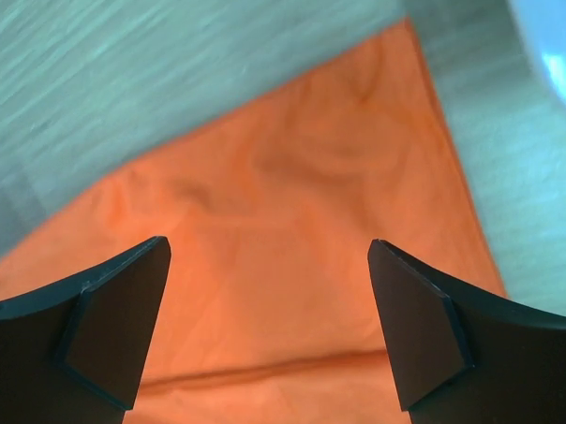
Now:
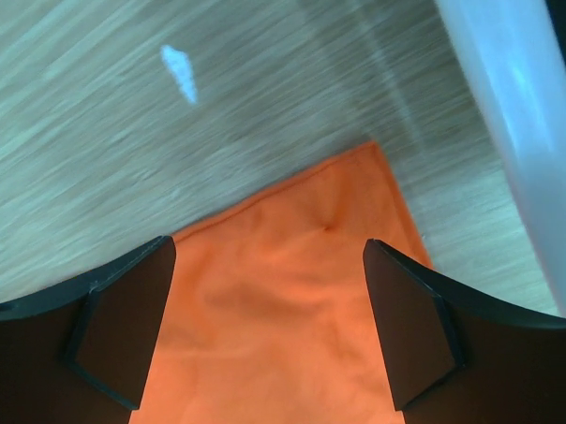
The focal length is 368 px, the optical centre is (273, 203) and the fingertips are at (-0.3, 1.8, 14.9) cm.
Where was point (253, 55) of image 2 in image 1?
out of view
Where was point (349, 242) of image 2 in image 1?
[381, 115]
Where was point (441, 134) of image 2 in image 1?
[469, 16]
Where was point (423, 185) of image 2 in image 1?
[449, 66]
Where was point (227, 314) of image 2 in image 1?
[270, 181]
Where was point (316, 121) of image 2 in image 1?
[363, 5]
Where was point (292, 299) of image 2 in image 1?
[329, 168]
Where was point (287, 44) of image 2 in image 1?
out of view
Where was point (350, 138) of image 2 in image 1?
[390, 19]
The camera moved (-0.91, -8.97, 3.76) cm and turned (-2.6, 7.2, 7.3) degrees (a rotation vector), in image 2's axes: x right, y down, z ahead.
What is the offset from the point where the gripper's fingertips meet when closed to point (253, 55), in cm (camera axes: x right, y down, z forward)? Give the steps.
Same point in image 1: out of view, so can't triangulate
Estimated depth ≈ 16.5 cm
Right of the camera = (x - centre x) × depth / focal length = (253 - 273) × 16.5 / 368 = -0.9 cm
Down from the camera = (y - centre y) × depth / focal length = (55 - 203) × 16.5 / 368 = -6.6 cm
From the fingertips = (right, down, depth) - fingertips = (-0.9, -6.6, 16.5) - (-0.3, 1.8, 14.9) = (-0.6, -8.4, 1.6) cm
Would the fingertips close on that exact spot? no
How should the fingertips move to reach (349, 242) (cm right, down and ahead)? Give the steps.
Same point in image 1: (381, 115)
Lens distortion: small
Without the rotation = (381, 115) rotated by (2.6, -7.2, -7.3) degrees = (321, 90)
Parallax in y = 90 - 242 = -152 px
Pixels from centre = 90 - 203 = -113 px
Depth = (focal length × move down - pixels from centre × move ahead) / parallax = (368 × (-8.97) - (-113) × 3.76) / (-152) = (-3300.96 - (-424.88)) / (-152) = -2876.08 / (-152) = 18.9 cm
Right of the camera = (x - centre x) × depth / focal length = (349 - 273) × 18.9 / 368 = 3.9 cm
Down from the camera = (y - centre y) × depth / focal length = (242 - 203) × 18.9 / 368 = 2.0 cm
From the fingertips = (right, down, depth) - fingertips = (3.9, 2.0, 18.9) - (-0.3, 1.8, 14.9) = (4.2, 0.2, 4.0) cm
Would the fingertips close on that exact spot? no
